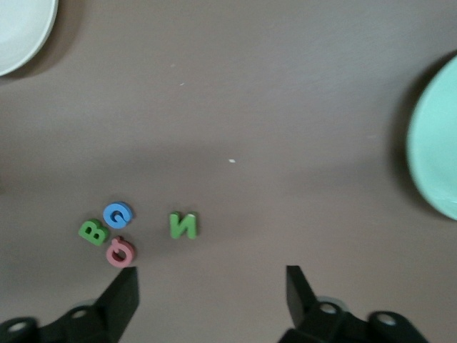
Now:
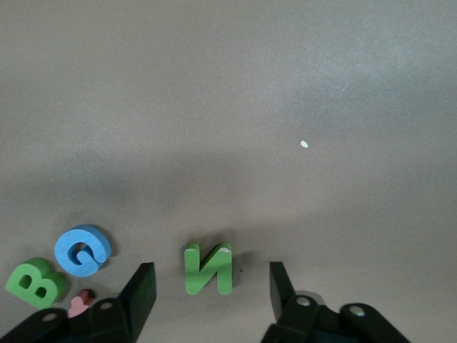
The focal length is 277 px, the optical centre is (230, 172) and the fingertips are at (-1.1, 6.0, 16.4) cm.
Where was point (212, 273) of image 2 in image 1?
[184, 227]
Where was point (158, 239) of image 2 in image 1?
[157, 209]
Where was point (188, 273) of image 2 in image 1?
[172, 227]
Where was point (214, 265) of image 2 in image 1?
[186, 224]
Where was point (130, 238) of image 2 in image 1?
[142, 209]
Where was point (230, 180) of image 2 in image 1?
[193, 178]
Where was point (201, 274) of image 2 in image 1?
[179, 228]
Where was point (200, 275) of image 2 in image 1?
[178, 228]
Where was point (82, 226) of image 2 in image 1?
[117, 202]
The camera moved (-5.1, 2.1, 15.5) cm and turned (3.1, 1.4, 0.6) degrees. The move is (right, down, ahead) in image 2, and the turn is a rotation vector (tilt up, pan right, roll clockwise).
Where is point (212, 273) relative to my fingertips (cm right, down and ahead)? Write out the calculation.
Same point in image 1: (184, 227)
Lens distortion: small
Corrected for the turn = (184, 227) rotated by (-3.1, -1.4, -0.6) degrees = (177, 244)
Shift in x = 177 - 212 = -35 px
Pixels from centre = 177 - 230 = -53 px
Depth = (focal length * move right - pixels from centre * move ahead) / shift = (277 * (-5.1) - (-53) * 15.5) / (-35) = (-1412.7 - (-821.5)) / (-35) = -591.2 / (-35) = 16.9 cm
Right of the camera = (x - centre x) * depth / focal length = (212 - 230) * 16.9 / 277 = -1.1 cm
Down from the camera = (y - centre y) * depth / focal length = (273 - 172) * 16.9 / 277 = 6.2 cm
From the fingertips = (right, down, depth) - fingertips = (-1.1, 6.2, 16.9) - (-1.1, 6.0, 16.4) = (0.0, 0.2, 0.5) cm
Would closing now pinch that exact spot? yes
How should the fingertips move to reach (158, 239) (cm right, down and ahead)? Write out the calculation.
Same point in image 1: (157, 209)
Lens distortion: small, but the shift is too small to rely on once the turn is undone
Estimated depth: about 17.8 cm
Right of the camera = (x - centre x) * depth / focal length = (158 - 230) * 17.8 / 277 = -4.6 cm
Down from the camera = (y - centre y) * depth / focal length = (239 - 172) * 17.8 / 277 = 4.3 cm
From the fingertips = (right, down, depth) - fingertips = (-4.6, 4.3, 17.8) - (-1.1, 6.0, 16.4) = (-3.5, -1.7, 1.4) cm
Would closing now pinch that exact spot? no
